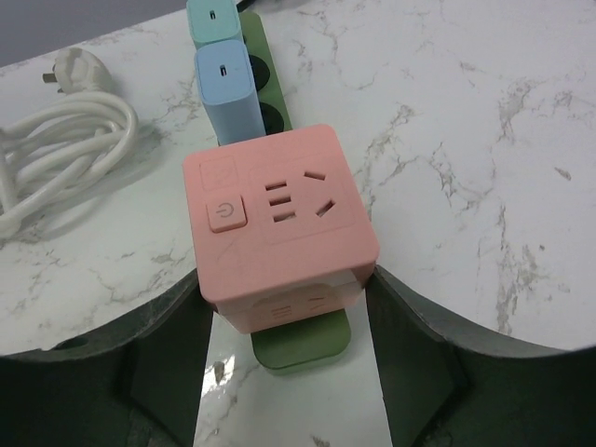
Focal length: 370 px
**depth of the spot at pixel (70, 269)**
Roughly 0.210 metres from the viewpoint.

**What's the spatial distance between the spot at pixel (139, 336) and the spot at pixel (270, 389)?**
They're about 0.119 metres apart.

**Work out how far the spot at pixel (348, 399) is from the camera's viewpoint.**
0.180 metres from the camera.

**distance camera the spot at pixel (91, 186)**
About 0.236 metres from the camera.

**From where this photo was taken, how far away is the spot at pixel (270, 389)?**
Roughly 0.182 metres from the viewpoint.

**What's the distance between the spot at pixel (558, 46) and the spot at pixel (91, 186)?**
My estimate is 0.378 metres.

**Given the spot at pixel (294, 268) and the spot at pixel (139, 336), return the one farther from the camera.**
The spot at pixel (294, 268).

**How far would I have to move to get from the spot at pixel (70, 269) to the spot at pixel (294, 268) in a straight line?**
Estimated: 0.162 metres.

